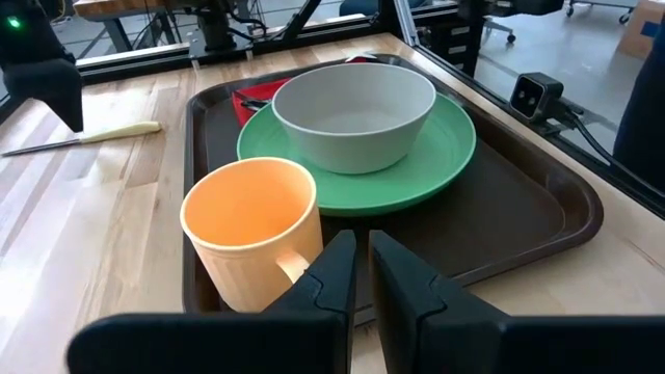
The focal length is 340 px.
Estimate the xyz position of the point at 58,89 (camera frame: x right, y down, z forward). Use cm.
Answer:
(-29.8, -10.8, 35.9)

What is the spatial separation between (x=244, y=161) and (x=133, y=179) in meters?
0.238

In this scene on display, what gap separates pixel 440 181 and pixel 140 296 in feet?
0.935

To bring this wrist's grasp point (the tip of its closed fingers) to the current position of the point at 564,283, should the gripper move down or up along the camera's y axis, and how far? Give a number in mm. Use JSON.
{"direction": "down", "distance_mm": 52}

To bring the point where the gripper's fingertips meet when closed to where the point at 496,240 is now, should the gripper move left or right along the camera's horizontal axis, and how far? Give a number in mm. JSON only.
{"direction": "right", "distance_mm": 128}

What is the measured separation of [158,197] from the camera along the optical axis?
37.4cm

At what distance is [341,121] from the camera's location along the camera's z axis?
16.97 inches

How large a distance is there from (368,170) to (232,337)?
1.039ft

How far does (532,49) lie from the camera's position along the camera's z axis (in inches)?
107.47

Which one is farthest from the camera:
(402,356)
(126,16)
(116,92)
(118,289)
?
(126,16)

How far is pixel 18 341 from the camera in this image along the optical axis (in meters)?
0.255

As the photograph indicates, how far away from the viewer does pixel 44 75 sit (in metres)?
0.344

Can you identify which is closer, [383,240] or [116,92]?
[383,240]

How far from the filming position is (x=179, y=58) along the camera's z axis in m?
0.678

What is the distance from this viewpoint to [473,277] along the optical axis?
0.241 m

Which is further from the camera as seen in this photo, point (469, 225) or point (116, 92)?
point (116, 92)

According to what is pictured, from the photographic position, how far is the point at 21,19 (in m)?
0.356

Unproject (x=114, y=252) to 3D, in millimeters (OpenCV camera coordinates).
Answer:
(-209, 60, 316)

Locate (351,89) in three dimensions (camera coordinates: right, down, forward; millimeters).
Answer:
(21, -126, 423)

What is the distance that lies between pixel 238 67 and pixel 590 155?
0.592 m

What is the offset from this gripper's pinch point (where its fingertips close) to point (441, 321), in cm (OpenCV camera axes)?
(0.8, 0.3, -5.3)

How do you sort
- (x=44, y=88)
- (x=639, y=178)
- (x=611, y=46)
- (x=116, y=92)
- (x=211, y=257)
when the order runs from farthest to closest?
(x=611, y=46)
(x=116, y=92)
(x=44, y=88)
(x=639, y=178)
(x=211, y=257)

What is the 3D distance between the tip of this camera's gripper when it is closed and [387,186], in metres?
0.235

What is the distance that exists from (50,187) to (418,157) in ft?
1.444

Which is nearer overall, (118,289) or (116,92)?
(118,289)

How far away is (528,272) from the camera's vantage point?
26.3 cm

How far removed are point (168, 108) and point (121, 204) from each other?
231 millimetres
